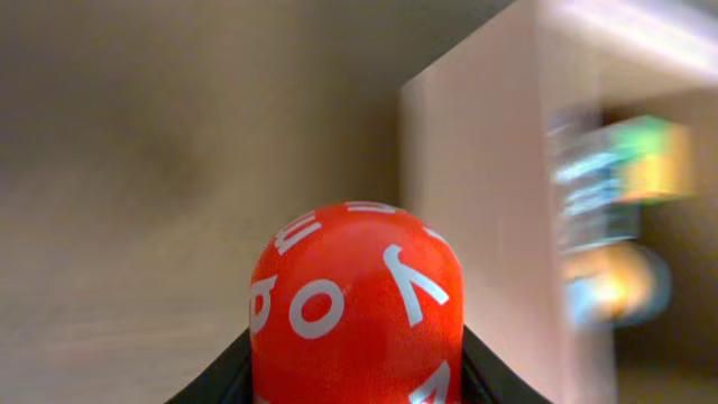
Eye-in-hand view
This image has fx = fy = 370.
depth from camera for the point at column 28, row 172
Roughly 15.1 centimeters
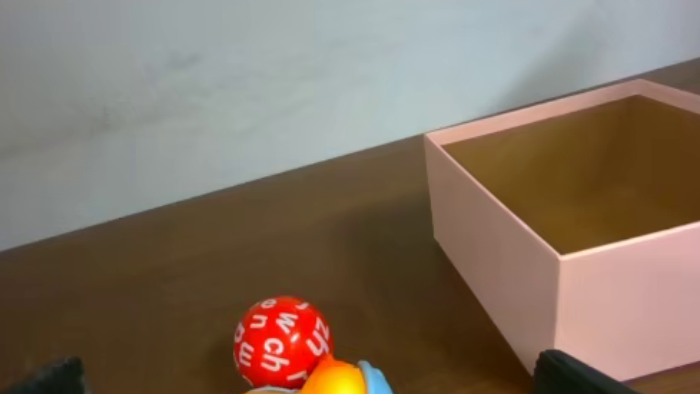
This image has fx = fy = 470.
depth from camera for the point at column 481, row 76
Roughly 65.8 centimeters
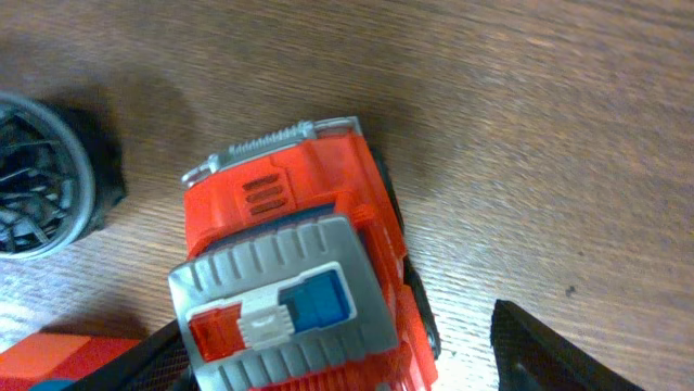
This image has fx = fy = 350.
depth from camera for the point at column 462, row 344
Roughly 14.1 centimeters
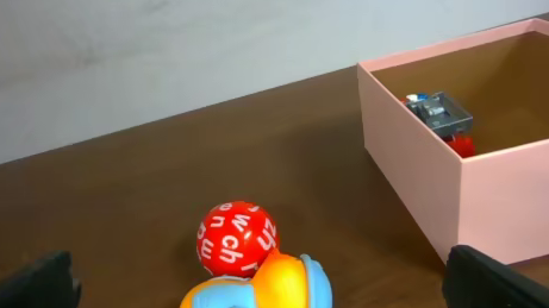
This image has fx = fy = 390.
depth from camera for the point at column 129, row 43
Roughly 56.3 centimeters
